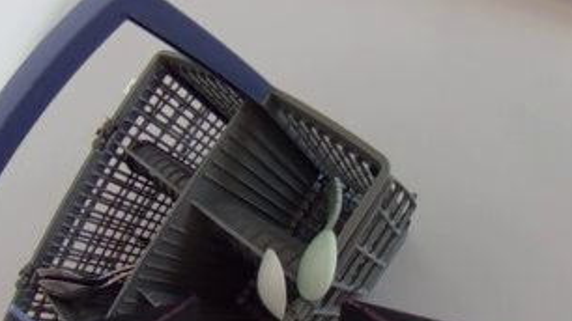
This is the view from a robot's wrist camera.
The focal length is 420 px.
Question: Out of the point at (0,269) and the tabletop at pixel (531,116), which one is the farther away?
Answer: The point at (0,269)

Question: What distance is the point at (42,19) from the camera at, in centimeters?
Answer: About 53.8 centimeters

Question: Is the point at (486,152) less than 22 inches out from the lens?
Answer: Yes

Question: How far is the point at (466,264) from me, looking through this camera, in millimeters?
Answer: About 237 millimeters

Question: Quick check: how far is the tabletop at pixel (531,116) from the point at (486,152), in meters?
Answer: About 0.043 meters

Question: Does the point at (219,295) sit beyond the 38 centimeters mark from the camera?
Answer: No

